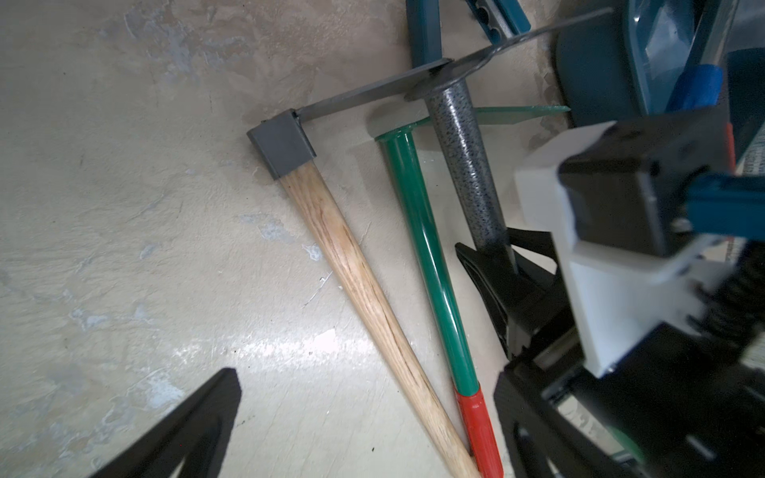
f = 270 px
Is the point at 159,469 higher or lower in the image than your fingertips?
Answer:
Lower
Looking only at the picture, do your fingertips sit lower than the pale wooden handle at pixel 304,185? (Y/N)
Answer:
Y
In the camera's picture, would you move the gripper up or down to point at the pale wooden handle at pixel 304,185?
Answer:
Up
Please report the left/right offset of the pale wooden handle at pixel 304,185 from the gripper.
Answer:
Left 42 millimeters
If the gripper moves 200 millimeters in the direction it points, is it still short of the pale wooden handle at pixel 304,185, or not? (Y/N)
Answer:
N
